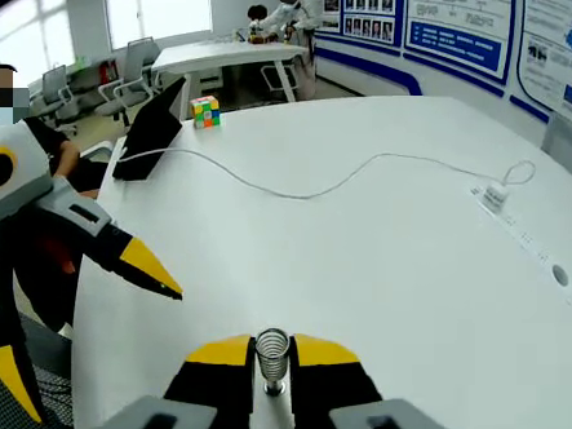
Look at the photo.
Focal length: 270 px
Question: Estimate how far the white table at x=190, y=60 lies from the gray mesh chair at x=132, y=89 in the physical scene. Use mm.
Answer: 816

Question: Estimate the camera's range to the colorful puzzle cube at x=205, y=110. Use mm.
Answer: 554

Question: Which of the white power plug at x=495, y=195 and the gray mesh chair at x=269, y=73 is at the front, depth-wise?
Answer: white power plug

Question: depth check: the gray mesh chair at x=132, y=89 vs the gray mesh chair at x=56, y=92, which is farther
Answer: gray mesh chair at x=56, y=92

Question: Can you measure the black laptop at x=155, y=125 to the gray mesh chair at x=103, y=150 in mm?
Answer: 658

